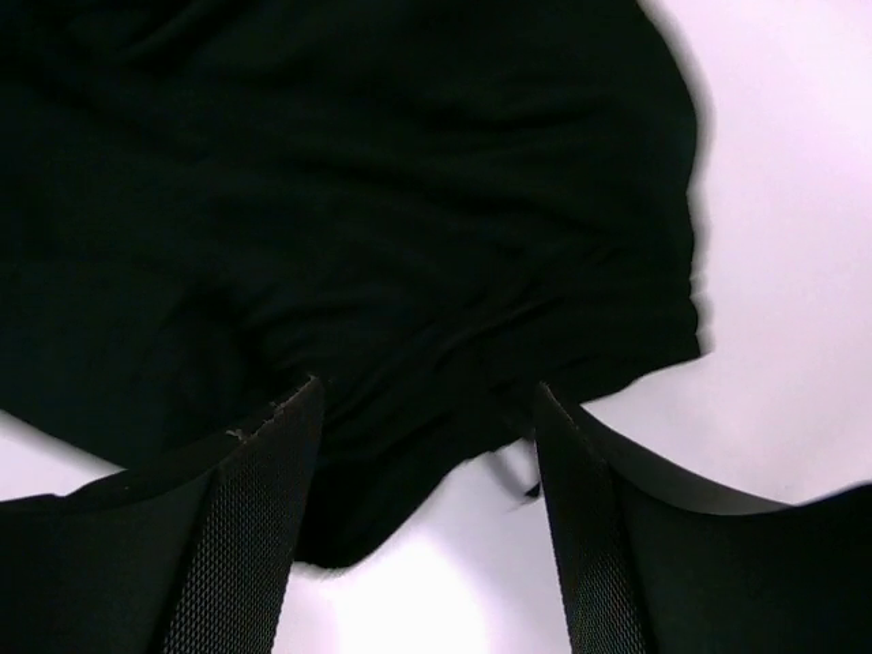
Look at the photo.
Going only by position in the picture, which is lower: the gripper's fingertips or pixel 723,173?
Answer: the gripper's fingertips
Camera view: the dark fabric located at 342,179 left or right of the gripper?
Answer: left
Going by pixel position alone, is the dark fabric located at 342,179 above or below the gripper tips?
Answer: above
